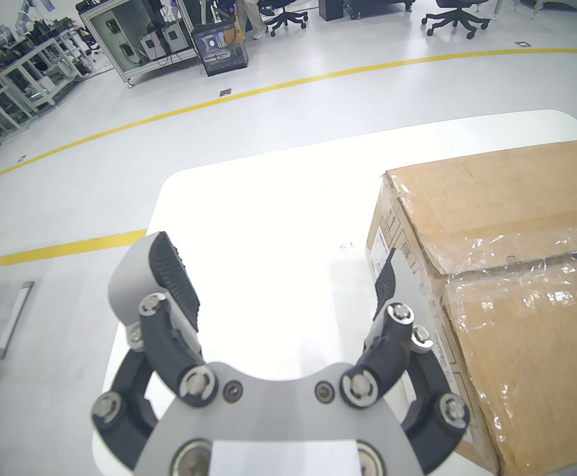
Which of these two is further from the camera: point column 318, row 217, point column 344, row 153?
point column 344, row 153

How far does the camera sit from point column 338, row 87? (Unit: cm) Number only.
173.6

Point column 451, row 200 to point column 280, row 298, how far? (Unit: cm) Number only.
25.1

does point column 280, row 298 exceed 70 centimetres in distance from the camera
no

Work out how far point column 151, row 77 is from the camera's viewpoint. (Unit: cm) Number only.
272.6

